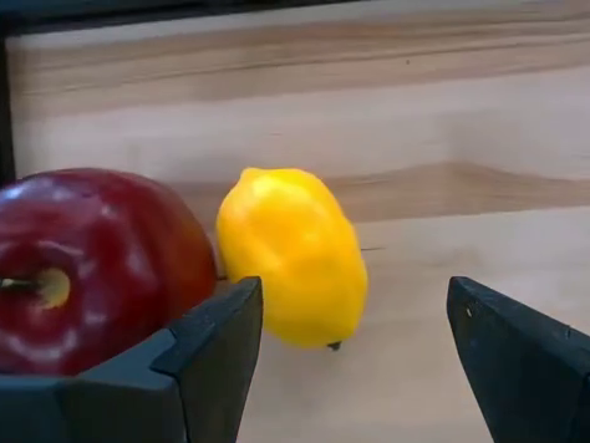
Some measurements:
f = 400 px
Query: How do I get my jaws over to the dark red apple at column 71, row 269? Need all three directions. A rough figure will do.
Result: 3 in left, 0 in up and 0 in back in the gripper frame.
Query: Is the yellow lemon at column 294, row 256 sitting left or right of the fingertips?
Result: Left, as far as I can tell.
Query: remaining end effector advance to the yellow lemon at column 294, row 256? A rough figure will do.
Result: 1 in or so.
